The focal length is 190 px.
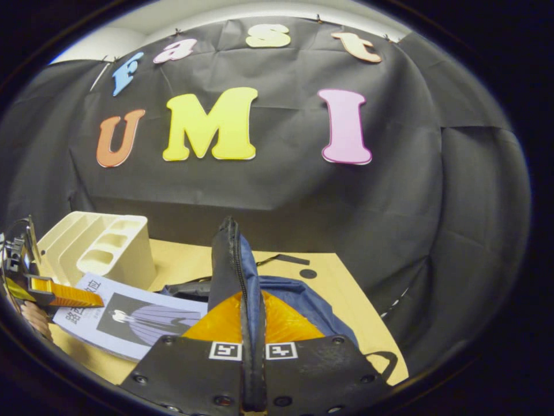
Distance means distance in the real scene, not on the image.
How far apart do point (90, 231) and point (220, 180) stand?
0.452m

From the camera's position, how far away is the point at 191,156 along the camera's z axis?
1.938 ft

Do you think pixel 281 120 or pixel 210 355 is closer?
pixel 210 355

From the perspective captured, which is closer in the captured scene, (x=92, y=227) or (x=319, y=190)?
(x=92, y=227)

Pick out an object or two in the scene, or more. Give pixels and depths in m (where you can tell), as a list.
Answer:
- book [131,318]
- blue schoolbag [308,297]
- cream bookshelf [96,248]: 0.259 m
- wooden table [345,289]: 0.475 m
- black strap [281,257]: 0.644 m

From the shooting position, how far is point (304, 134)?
1.812 feet

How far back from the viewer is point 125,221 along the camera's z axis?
38.6cm

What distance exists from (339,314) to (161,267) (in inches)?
21.23

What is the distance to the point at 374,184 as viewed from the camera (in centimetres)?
57.3

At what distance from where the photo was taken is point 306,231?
2.134 ft

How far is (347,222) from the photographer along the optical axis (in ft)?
2.059

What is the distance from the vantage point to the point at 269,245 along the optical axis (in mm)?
671

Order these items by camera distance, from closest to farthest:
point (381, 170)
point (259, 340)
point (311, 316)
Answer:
point (259, 340) → point (311, 316) → point (381, 170)

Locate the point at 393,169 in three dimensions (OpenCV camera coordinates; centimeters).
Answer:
(40.0, -15.6, 54.9)

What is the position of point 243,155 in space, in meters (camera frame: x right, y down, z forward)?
(-0.103, -0.195, 0.584)

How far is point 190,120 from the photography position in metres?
0.564

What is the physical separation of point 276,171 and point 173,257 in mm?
476

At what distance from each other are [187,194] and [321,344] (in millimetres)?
661
